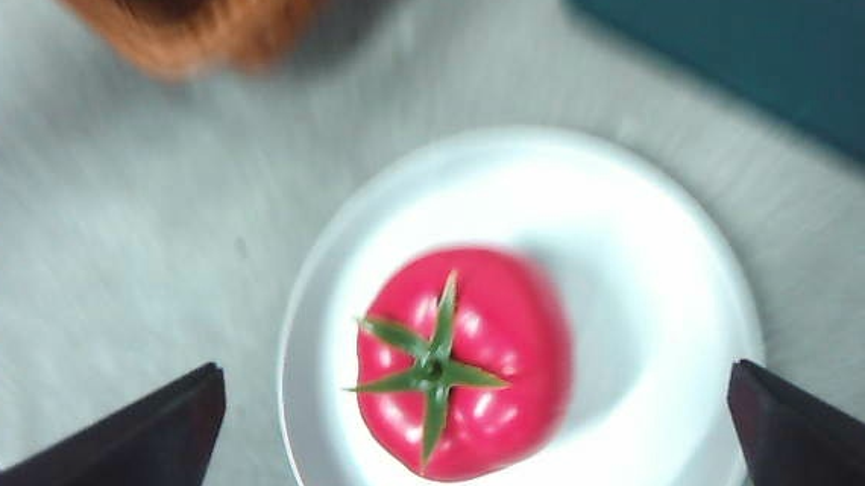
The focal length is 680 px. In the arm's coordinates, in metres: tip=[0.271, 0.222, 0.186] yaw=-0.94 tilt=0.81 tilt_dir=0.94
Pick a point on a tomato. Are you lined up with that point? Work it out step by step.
Tomato: pixel (462, 363)
Where the gripper would land if lowered vertically: (598, 446)
Error right in the picture ≈ -0.032 m
Error up in the picture ≈ 0.020 m
Picture right, in the arm's axes = (cos(yaw), sin(yaw)) = (cos(-0.94), sin(-0.94)) = (0.590, -0.808)
Picture up, in the arm's axes = (-sin(yaw), cos(yaw)) = (0.808, 0.590)
Move = error right × picture right + error up × picture up = -0.032 × (0.590, -0.808) + 0.020 × (0.808, 0.590) = (-0.003, 0.038) m
Goal = tip + move = (0.271, 0.222) + (-0.003, 0.038) = (0.268, 0.260) m
Distance to move = √((-0.003)² + 0.038²) = 0.038 m
Lined up (within 0.02 m)? 0.038 ≥ 0.02, so no
